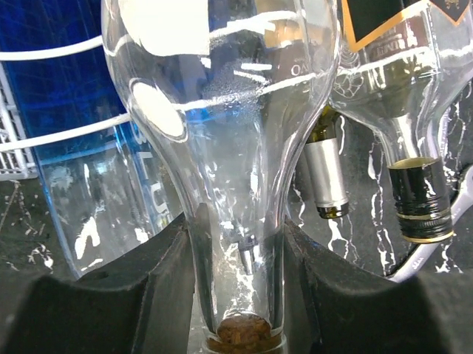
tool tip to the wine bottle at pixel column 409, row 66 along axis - 54 mm
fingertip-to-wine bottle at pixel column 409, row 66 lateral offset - Right: 81 mm
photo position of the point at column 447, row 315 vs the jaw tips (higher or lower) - Lower
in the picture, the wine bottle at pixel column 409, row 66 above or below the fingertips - Above
